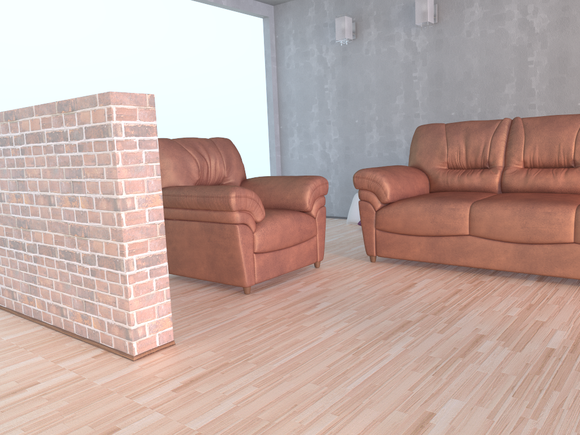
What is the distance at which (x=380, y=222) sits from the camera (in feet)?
11.1

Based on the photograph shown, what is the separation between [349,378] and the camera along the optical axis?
178 centimetres

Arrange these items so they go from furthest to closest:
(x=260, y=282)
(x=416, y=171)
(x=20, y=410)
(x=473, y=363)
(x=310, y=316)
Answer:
1. (x=416, y=171)
2. (x=260, y=282)
3. (x=310, y=316)
4. (x=473, y=363)
5. (x=20, y=410)

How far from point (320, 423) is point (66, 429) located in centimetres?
77

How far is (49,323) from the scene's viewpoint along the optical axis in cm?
245

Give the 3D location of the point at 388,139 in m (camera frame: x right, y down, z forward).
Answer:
(1.02, -0.80, 5.19)

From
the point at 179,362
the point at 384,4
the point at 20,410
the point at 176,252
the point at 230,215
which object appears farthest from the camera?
the point at 384,4

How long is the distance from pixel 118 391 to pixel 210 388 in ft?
1.07

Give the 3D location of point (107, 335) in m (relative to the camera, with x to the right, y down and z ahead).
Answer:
(-0.77, 0.50, 2.12)

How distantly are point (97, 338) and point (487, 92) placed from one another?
388 centimetres

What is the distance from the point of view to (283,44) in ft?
19.2

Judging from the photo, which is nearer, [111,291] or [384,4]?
[111,291]

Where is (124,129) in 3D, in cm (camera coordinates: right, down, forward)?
(-63, -34, 193)

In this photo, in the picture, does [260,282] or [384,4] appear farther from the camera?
[384,4]

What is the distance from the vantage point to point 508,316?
233cm

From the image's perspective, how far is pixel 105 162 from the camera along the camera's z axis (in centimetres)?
195

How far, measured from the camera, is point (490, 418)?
58.5 inches

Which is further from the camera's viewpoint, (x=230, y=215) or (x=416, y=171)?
(x=416, y=171)

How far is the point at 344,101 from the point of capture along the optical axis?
546 cm

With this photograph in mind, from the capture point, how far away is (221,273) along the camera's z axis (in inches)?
115

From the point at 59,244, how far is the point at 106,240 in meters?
0.40

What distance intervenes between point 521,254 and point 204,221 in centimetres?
182

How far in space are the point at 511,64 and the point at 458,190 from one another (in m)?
1.52
